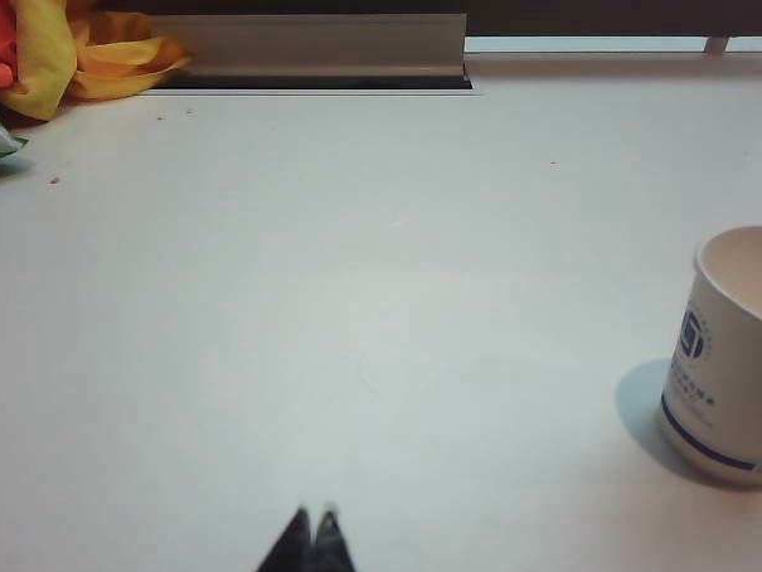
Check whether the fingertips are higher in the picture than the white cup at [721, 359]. no
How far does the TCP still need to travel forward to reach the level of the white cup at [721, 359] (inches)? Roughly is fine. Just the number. 4
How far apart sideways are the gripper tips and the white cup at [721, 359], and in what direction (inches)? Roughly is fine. right: 5
